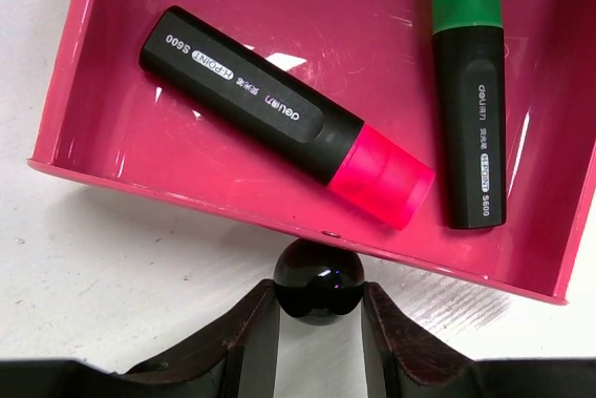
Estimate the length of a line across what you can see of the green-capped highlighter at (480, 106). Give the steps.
Real span ≈ 2.4 cm
Endpoints: (441, 108), (504, 106)
Apparent span = sqrt((504 - 441)^2 + (108 - 106)^2) = 63 px
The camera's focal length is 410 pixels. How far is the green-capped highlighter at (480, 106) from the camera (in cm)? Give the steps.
Depth = focal length * real span / apparent span = 410 * 2.4 / 63 = 15.6 cm
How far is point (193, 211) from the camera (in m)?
0.151
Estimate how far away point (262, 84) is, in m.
0.132
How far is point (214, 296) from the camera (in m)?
0.154
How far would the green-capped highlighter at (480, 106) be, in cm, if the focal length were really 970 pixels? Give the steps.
Depth = focal length * real span / apparent span = 970 * 2.4 / 63 = 37.0 cm
